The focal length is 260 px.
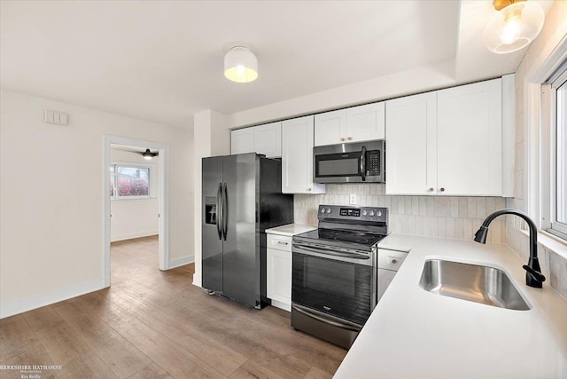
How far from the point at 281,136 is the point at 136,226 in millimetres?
5774

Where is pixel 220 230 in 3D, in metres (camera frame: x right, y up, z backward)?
(-0.77, -0.50, -3.12)

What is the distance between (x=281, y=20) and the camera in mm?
1642

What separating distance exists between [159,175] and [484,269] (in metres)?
4.45

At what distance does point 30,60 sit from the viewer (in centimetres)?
215

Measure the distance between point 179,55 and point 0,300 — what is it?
3.24 meters

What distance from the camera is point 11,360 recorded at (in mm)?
2059

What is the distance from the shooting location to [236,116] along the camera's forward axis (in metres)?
3.64

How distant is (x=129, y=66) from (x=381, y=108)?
2.32 meters

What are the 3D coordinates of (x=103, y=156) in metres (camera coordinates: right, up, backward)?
(-2.53, 0.46, -3.59)

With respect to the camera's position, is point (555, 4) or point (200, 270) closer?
point (555, 4)

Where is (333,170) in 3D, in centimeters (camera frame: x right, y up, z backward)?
(53, 20, -272)

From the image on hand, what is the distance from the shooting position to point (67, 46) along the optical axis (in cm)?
193

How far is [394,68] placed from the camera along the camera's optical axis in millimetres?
2270

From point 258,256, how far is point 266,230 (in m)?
0.30

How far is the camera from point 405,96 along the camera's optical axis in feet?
7.84

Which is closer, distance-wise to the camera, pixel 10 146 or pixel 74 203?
pixel 10 146

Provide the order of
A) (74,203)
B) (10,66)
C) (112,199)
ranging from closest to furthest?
(10,66), (74,203), (112,199)

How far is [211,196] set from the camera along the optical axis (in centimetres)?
327

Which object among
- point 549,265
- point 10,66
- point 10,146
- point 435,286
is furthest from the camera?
point 10,146

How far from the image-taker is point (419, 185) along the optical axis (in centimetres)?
228

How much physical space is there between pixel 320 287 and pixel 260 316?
0.86m

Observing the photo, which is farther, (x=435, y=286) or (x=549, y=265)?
(x=435, y=286)
